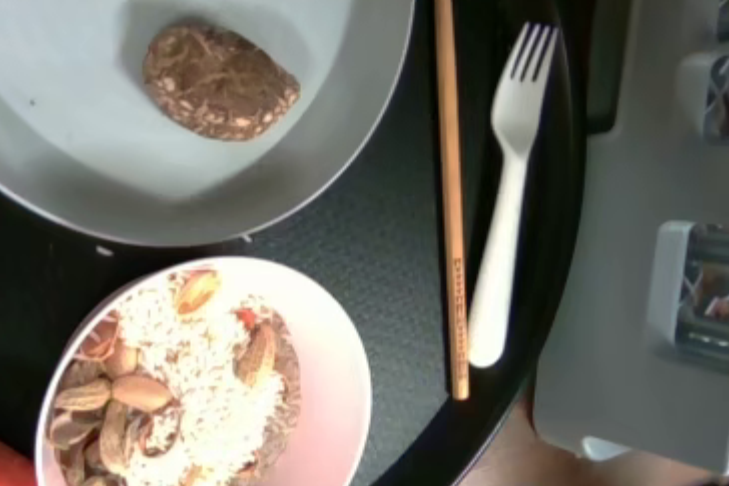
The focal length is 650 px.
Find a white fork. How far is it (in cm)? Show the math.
Location: (519, 91)
Opposite edges: (475, 364), (533, 25)
Span in the image = √((533 − 475)² + (364 − 25)²) = 344 px
Physical span ≈ 16.0 cm
Distance = focal length × physical span / span in the image = 650 × 16.0 / 344 = 30.2 cm
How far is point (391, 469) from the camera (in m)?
0.32
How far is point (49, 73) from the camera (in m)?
0.21
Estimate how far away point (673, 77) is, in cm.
28.0
